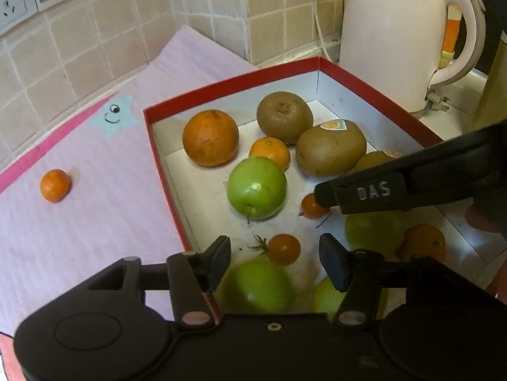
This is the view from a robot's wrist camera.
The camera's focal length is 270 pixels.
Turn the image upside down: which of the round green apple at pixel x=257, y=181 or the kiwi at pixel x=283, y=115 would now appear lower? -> the kiwi
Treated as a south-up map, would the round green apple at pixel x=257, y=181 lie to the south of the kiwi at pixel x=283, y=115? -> no
